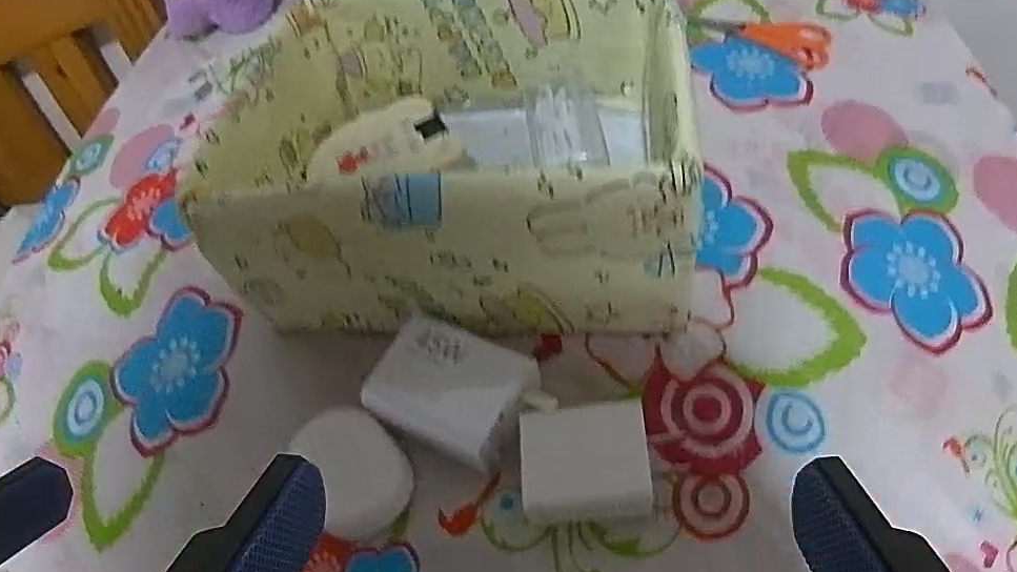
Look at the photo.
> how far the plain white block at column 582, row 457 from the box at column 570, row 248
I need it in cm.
approx 7.2 cm
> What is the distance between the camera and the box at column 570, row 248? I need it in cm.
The box at column 570, row 248 sits about 22.1 cm away.
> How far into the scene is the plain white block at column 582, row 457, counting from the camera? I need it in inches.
Approximately 8.7 in.
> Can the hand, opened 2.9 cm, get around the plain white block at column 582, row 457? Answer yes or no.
no
